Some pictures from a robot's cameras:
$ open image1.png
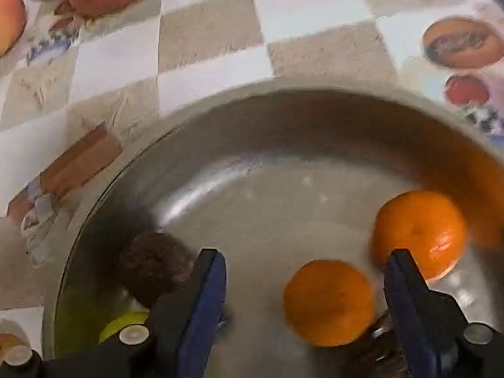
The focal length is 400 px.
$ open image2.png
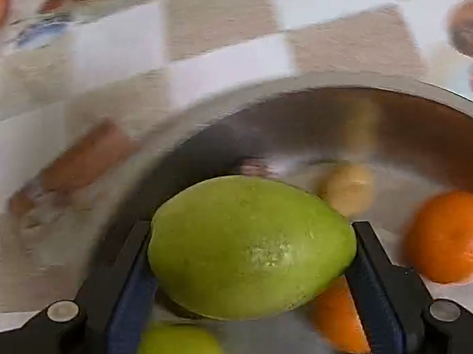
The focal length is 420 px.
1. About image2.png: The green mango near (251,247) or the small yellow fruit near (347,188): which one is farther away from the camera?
I think the small yellow fruit.
